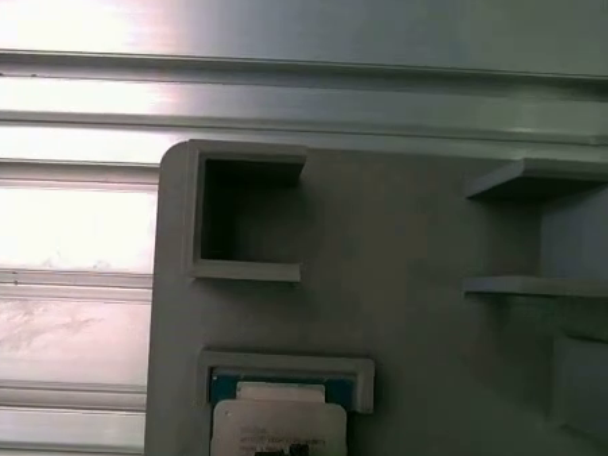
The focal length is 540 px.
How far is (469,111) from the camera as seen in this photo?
20.6 cm

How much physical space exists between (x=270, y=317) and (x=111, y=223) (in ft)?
0.218

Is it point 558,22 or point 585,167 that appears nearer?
point 585,167

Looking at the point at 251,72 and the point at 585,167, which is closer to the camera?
the point at 585,167

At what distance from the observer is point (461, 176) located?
196 mm

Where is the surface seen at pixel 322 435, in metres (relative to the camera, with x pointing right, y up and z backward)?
(0.006, -0.066, -0.167)

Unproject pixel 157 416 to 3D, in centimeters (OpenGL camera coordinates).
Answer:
(-5.0, -6.4, -17.6)

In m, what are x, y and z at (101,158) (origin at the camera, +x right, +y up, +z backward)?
(-0.074, 0.025, -0.190)

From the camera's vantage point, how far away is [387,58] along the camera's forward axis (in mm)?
204

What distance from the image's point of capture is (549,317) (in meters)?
0.194

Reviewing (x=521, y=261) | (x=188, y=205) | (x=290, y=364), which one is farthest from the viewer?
(x=521, y=261)

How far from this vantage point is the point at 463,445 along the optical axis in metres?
0.187

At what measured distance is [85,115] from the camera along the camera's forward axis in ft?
0.627

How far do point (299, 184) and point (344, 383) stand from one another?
6.9cm

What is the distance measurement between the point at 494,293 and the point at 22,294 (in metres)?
0.164

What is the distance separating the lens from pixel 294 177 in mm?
172

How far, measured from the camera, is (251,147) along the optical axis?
0.152m

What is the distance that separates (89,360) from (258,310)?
0.208ft

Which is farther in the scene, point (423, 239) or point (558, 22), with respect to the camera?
point (558, 22)

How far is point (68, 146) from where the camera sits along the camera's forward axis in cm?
18.9

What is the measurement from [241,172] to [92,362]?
0.088 m

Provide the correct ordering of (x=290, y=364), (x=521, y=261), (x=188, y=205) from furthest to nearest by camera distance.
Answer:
(x=521, y=261), (x=290, y=364), (x=188, y=205)

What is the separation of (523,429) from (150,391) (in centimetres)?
13.1
